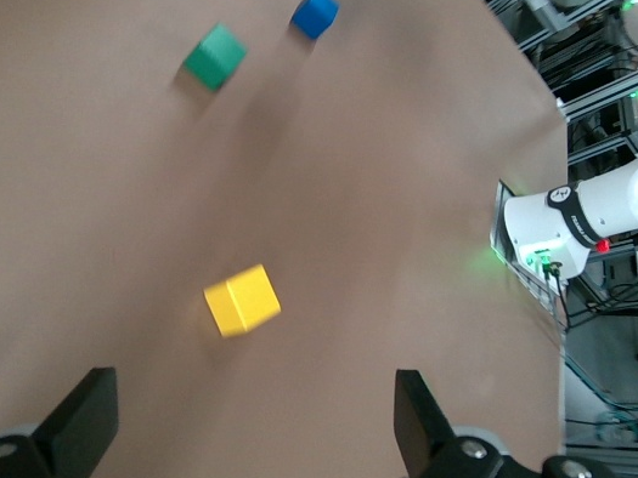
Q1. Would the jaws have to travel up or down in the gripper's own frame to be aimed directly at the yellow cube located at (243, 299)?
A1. down

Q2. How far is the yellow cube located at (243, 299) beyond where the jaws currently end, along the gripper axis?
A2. about 11.9in

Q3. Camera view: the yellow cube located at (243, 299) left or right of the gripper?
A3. left

